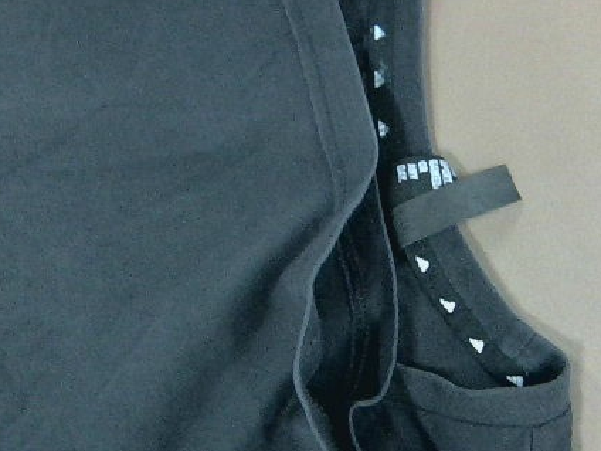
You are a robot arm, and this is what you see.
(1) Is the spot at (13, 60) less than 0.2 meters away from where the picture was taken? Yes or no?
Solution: no
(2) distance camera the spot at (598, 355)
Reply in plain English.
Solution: The spot at (598, 355) sits about 0.236 meters away.
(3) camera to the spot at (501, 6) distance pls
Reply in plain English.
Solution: Somewhere near 0.283 meters.
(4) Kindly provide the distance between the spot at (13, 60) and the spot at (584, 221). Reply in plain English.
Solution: 0.258 meters or so.
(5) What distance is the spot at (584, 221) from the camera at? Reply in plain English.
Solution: Estimated at 0.250 meters.
